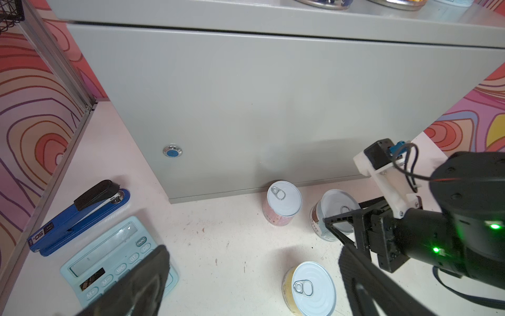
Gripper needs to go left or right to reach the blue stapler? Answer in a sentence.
From the hand's current position, the blue stapler is to the left.
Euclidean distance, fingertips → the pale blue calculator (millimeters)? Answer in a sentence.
The Euclidean distance from the gripper fingertips to the pale blue calculator is 344 millimeters.
